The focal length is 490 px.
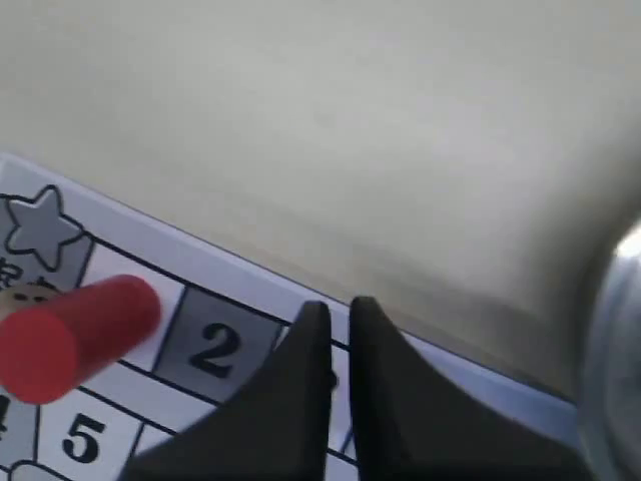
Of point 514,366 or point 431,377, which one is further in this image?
point 514,366

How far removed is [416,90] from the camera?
19.5 centimetres

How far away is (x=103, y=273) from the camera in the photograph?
221mm

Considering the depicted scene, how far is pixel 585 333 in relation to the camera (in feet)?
0.498

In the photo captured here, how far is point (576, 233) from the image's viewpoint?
189mm

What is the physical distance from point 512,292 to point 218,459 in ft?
0.540

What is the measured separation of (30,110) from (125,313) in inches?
4.02

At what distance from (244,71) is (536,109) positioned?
116 mm

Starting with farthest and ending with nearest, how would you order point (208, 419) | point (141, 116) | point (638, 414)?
point (141, 116)
point (638, 414)
point (208, 419)

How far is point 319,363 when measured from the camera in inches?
3.45

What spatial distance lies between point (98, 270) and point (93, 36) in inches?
3.98

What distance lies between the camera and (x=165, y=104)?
0.690ft

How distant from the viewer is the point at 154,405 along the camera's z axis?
0.733 feet

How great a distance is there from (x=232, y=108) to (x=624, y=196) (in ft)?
0.511

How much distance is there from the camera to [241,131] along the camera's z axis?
8.12 inches

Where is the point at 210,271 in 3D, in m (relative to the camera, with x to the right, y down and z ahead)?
(-0.047, 0.022, 0.213)

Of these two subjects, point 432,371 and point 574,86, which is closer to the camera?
point 432,371

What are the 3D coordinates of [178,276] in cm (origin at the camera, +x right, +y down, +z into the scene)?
(-6.1, 2.4, 21.6)

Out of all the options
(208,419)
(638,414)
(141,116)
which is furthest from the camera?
(141,116)

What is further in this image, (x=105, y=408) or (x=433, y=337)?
(x=105, y=408)

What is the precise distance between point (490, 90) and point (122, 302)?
16.5 cm

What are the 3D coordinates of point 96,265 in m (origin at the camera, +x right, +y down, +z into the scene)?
(-0.099, 0.020, 0.222)

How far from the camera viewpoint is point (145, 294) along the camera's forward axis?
212mm
